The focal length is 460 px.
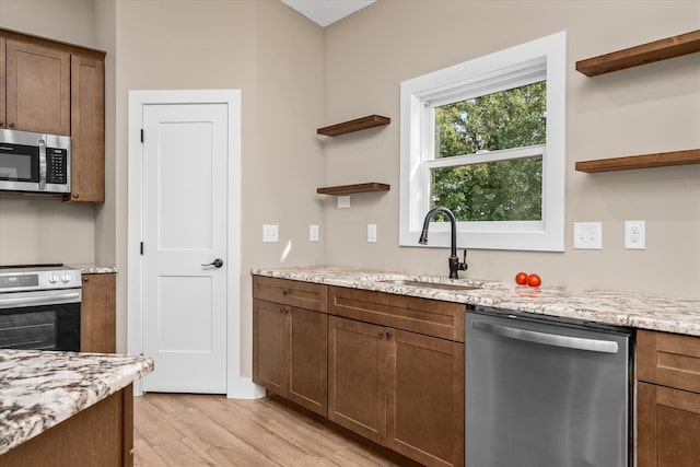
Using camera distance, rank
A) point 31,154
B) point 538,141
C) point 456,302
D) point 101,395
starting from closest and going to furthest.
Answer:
1. point 101,395
2. point 456,302
3. point 538,141
4. point 31,154

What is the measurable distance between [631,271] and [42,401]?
2159mm

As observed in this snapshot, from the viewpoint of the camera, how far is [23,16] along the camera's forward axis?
3498 millimetres

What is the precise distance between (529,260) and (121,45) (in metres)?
3.10

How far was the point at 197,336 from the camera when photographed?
10.8 ft

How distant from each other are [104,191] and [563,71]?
3.22m

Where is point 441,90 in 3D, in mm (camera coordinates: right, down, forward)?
(565, -886, 2859)

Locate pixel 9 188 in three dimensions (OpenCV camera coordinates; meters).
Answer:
(-2.32, -0.31, 3.15)

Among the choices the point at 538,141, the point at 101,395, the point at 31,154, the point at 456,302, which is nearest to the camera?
the point at 101,395

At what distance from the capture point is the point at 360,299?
94.7 inches

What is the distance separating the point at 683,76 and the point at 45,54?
3898 millimetres

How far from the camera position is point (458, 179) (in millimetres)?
2863

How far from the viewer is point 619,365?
146 cm

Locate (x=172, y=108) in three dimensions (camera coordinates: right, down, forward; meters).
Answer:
(-1.27, -0.89, 3.30)

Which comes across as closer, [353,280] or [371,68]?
[353,280]

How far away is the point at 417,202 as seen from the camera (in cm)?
301

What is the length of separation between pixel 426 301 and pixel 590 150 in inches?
41.4

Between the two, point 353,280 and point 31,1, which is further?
point 31,1

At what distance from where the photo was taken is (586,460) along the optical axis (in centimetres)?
153

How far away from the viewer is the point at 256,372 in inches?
126

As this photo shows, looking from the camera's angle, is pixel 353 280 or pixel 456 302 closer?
pixel 456 302

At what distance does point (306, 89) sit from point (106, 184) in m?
1.68

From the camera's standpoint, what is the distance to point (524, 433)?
170cm
